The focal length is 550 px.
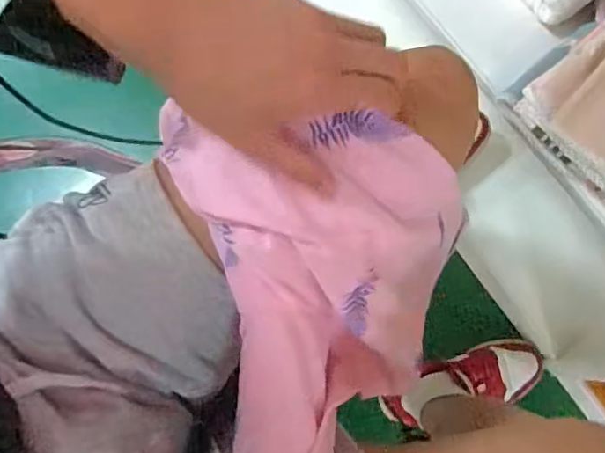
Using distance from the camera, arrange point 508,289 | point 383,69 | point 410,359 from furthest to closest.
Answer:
point 508,289 > point 410,359 > point 383,69

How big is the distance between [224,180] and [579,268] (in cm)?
63.1

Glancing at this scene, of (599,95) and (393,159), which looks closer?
(393,159)

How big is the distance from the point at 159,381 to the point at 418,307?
212mm

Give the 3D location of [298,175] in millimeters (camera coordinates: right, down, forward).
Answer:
(-2, -32, 341)

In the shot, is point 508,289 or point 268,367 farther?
point 508,289

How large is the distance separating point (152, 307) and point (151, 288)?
17 mm

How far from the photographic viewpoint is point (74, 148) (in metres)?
0.442

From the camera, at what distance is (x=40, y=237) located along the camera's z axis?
1.395 ft

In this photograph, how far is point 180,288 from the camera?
0.399 metres

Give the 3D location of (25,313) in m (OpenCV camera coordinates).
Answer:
(-0.186, 0.058, 0.401)

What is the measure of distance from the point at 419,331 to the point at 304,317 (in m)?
0.138

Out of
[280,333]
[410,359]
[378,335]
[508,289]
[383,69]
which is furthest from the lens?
[508,289]

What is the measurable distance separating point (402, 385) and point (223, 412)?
0.145 meters

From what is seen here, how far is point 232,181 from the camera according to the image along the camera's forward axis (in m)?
0.359

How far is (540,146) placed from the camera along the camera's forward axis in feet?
1.638

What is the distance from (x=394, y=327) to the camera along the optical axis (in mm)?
424

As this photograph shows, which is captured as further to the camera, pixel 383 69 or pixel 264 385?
pixel 264 385

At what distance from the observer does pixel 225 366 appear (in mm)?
459

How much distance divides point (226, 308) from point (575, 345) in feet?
2.043

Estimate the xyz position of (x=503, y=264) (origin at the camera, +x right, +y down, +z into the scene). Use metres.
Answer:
(0.325, 0.062, 0.860)

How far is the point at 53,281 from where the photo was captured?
402 mm

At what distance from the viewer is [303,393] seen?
1.210 feet
